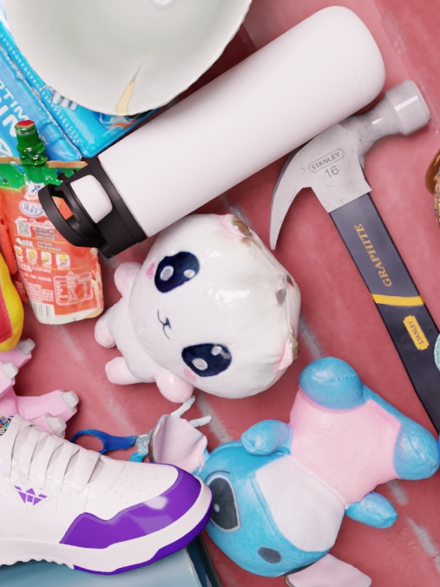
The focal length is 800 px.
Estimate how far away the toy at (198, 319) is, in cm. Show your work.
Edge pixels: (94, 325), (298, 325)
Real span across the line of sight ≈ 15.2 cm
Span in the image = 298 − 94 = 204 px
Distance from the camera = focal length × real span / span in the image = 800 × 15.2 / 204 = 59.6 cm
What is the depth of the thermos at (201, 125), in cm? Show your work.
Edge pixels: (65, 238), (373, 37)
Real span across the line of sight ≈ 23.7 cm
Span in the image = √((373 − 65)² + (238 − 37)²) = 368 px
Distance from the camera = focal length × real span / span in the image = 800 × 23.7 / 368 = 51.5 cm
